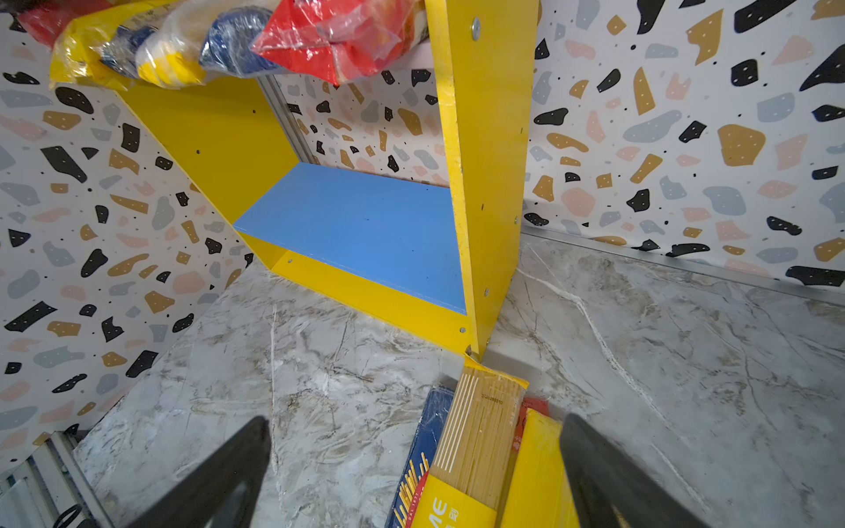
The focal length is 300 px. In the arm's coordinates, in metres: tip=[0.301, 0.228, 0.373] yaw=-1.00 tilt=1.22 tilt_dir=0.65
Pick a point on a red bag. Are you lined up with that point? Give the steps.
Red bag: at (339, 41)
Spot straight below the gripper: (476, 515)
Error right in the picture ~ -0.017 m
Error up in the picture ~ 0.131 m
Picture right, in the arm's axes = (cos(yaw), sin(yaw)) = (cos(-1.00), sin(-1.00)) = (0.540, -0.841)
Picture up, in the arm's axes = (-sin(yaw), cos(yaw)) = (0.841, 0.540)
Move = error right * picture right + error up * picture up = -0.017 * (0.540, -0.841) + 0.131 * (0.841, 0.540) = (0.101, 0.085) m
New position = tip + move = (0.301, 0.228) + (0.101, 0.085) = (0.402, 0.313) m
Length of the move = sqrt(0.101**2 + 0.085**2) = 0.132 m
Lined up (within 0.02 m)? 0.132 >= 0.02, so no
